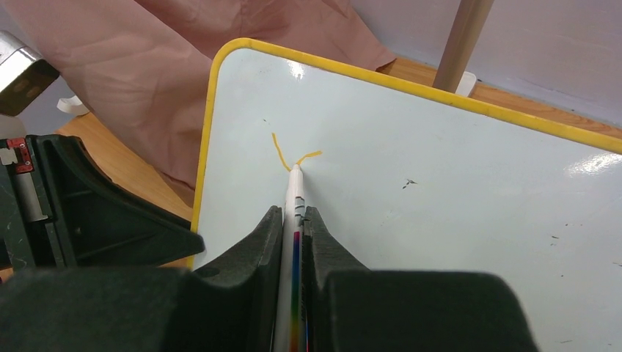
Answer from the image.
<question>Estimate the distance from the camera to the point at (242, 161). Measure in centimetres. Answer in JSON.</question>
<answer>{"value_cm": 20.3}</answer>
<question>Estimate the distance from the camera to the point at (195, 259). Measure in centimetres. Answer in JSON.</question>
<answer>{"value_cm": 24.6}</answer>
<question>Estimate the distance from the camera to the point at (140, 139). Measure in centimetres. Answer in JSON.</question>
<answer>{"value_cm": 25.4}</answer>
<question>Estimate the distance from the camera to the point at (119, 112). Measure in centimetres. Answer in JSON.</question>
<answer>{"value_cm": 23.2}</answer>
